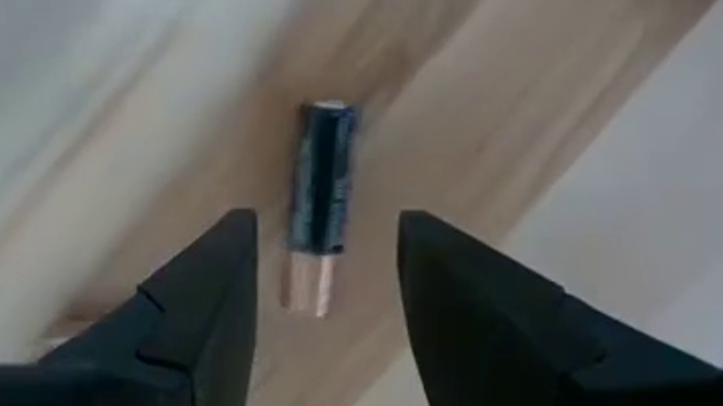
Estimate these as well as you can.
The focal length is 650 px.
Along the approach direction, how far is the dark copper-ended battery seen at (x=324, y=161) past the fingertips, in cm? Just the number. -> 4.2
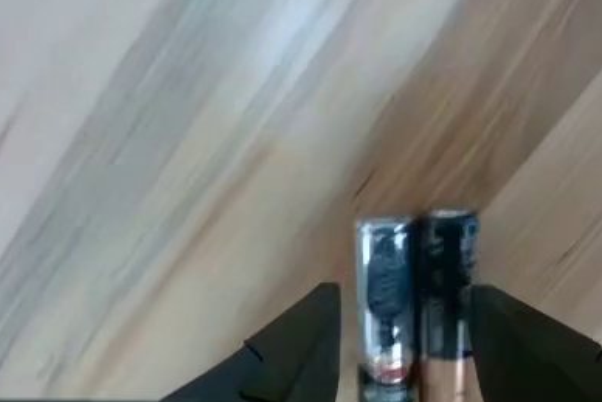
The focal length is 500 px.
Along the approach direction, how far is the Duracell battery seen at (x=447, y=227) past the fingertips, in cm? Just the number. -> 1.0
